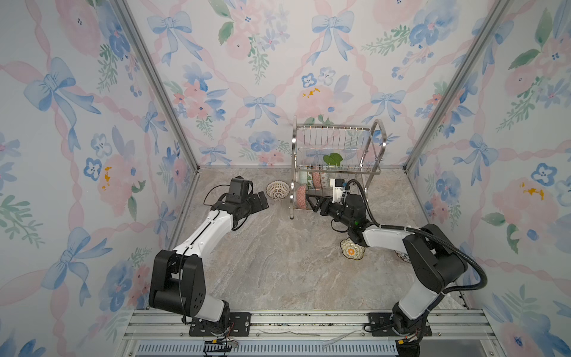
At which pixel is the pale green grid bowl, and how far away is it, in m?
(303, 175), 1.017 m
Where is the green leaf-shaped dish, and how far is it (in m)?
(334, 159), 0.874 m
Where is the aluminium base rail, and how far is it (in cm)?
(324, 329), 75.1 cm
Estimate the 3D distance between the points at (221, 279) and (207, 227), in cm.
40.1
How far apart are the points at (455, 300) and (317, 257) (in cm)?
51.8
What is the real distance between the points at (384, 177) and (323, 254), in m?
0.572
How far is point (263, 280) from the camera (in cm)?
85.1
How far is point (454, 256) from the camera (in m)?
0.500
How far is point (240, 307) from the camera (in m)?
0.792
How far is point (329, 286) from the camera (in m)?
0.840
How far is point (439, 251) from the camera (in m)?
0.535
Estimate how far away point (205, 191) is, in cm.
112.5
